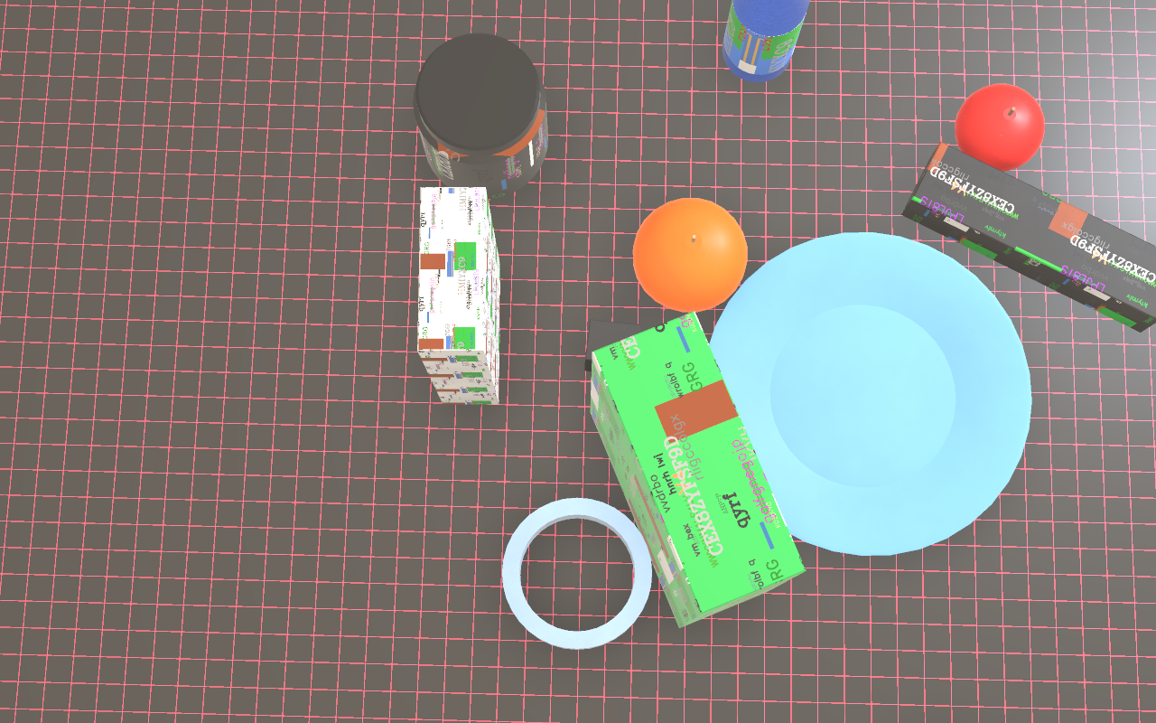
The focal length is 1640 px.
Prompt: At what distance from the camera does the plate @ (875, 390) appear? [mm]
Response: 1119 mm

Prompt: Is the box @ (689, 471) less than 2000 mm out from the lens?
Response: yes

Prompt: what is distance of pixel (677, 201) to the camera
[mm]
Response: 1092 mm

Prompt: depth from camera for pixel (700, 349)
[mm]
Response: 921 mm

